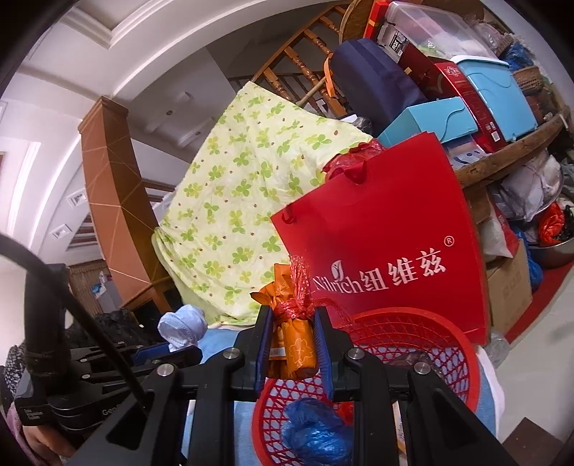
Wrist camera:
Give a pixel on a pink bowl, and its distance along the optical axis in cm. Pink bowl not found.
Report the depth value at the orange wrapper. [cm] 10.4
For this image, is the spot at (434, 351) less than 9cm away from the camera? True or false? False.
